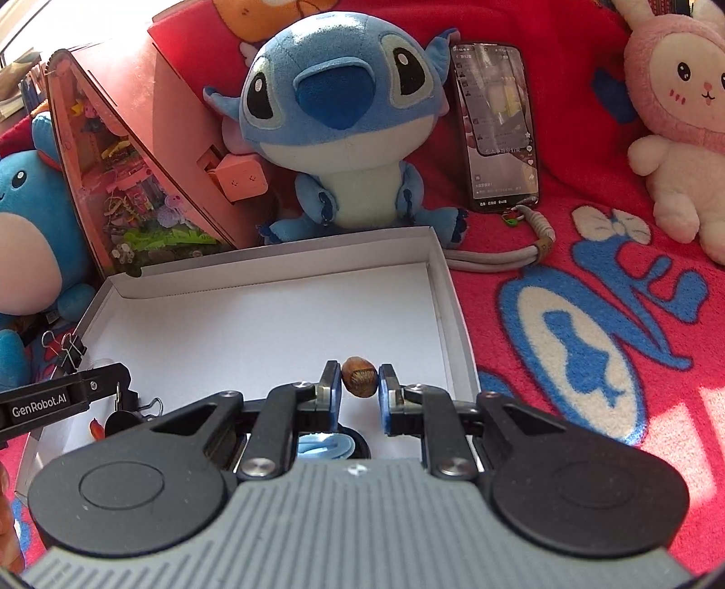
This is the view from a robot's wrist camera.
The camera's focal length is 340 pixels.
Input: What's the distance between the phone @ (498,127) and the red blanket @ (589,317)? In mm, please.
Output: 186
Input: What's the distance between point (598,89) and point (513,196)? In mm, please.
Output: 178
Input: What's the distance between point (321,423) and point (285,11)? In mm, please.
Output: 312
